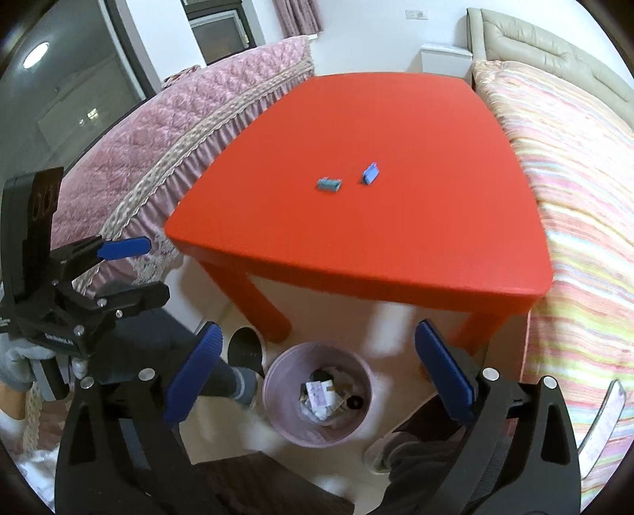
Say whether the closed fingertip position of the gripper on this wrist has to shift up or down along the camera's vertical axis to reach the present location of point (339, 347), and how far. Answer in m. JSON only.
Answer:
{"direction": "down", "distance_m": 0.134}

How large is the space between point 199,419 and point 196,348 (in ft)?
2.479

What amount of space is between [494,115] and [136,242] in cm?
93.2

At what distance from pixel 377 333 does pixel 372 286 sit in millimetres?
468

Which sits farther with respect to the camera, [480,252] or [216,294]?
[216,294]

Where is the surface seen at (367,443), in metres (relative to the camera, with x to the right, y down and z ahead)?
(0.128, 0.465, 0.469)

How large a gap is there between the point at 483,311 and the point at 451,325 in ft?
1.526

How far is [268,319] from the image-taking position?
1.965 ft

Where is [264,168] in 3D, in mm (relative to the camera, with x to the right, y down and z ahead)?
(-79, -136, 352)

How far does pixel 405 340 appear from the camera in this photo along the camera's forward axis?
602 mm

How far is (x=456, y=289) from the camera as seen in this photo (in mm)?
184

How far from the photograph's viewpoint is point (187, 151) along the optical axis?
17.80 inches

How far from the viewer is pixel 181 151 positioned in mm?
434

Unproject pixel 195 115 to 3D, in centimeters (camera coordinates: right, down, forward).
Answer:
(-27.2, -31.7, 43.2)

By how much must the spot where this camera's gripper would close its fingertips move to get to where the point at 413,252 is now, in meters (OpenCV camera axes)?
(0.088, -0.041, 0.084)

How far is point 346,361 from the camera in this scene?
0.495m

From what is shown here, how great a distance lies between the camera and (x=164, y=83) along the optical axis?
2.451 feet

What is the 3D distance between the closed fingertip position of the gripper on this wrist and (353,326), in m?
0.565

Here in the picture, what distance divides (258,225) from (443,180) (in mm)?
229

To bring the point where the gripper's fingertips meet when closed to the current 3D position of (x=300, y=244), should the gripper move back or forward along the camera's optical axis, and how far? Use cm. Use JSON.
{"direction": "forward", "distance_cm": 11.8}

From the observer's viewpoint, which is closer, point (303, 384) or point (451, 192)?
point (451, 192)

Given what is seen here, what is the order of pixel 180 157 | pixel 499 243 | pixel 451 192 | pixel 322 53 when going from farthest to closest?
1. pixel 322 53
2. pixel 180 157
3. pixel 451 192
4. pixel 499 243

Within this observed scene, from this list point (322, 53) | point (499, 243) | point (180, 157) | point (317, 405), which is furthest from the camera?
point (322, 53)

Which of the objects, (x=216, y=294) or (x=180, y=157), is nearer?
(x=180, y=157)

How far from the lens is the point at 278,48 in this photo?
543 mm

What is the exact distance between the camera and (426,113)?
0.372 m

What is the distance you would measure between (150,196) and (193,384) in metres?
0.475
